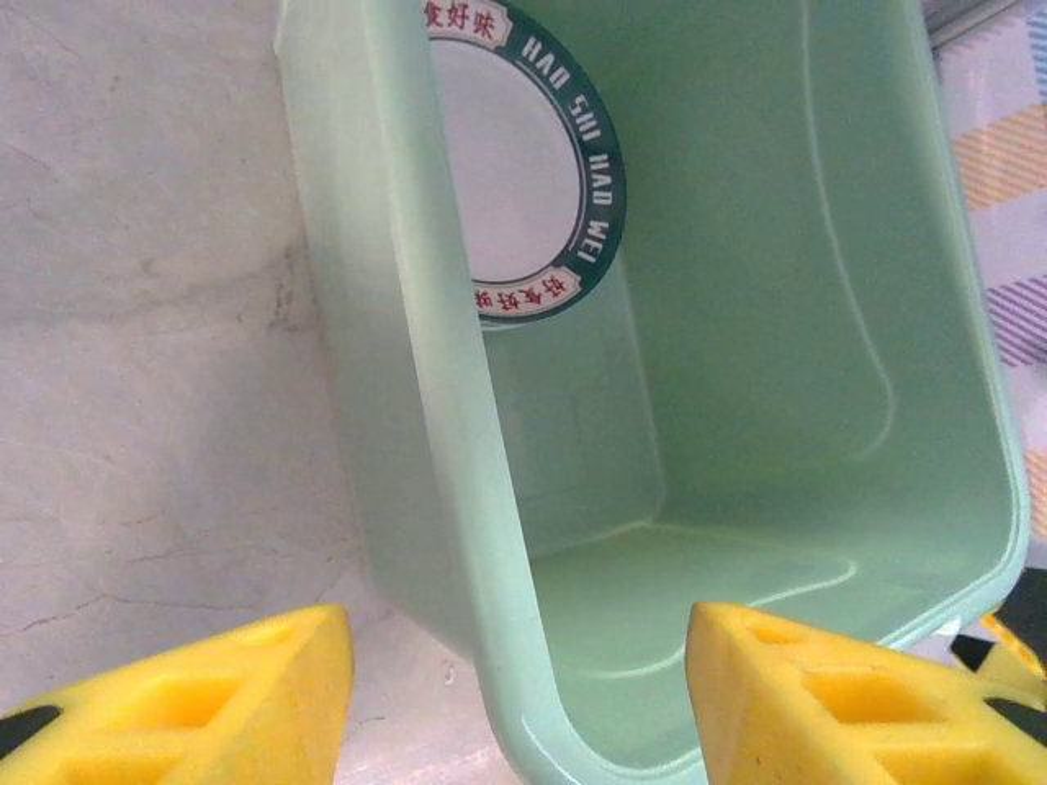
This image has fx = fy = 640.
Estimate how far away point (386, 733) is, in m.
0.305
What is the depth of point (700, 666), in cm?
8.8
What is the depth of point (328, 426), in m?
0.313
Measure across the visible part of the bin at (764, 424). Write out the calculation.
True size ≈ 27.7 cm
Opposite edges: (341, 416), (982, 309)
Size in pixels = √((982 − 341)² + (416 − 309)²) = 650 px
